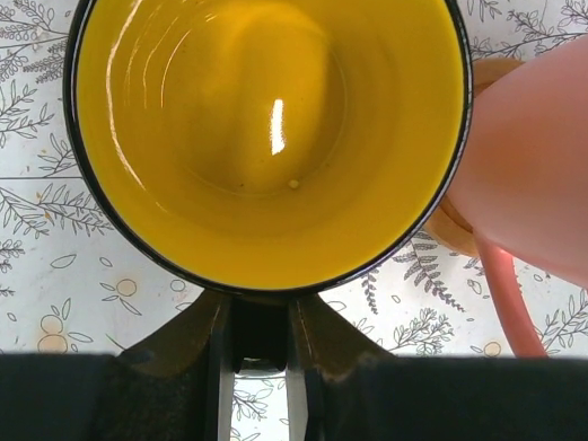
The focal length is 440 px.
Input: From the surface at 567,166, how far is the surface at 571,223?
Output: 1.4 cm
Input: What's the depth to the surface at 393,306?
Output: 20.9 cm
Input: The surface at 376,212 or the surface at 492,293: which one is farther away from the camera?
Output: the surface at 492,293
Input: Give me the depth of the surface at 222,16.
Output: 11.3 cm
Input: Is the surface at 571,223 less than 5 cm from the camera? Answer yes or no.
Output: no
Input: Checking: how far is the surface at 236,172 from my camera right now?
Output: 12.6 cm
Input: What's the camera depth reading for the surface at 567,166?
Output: 10.7 cm
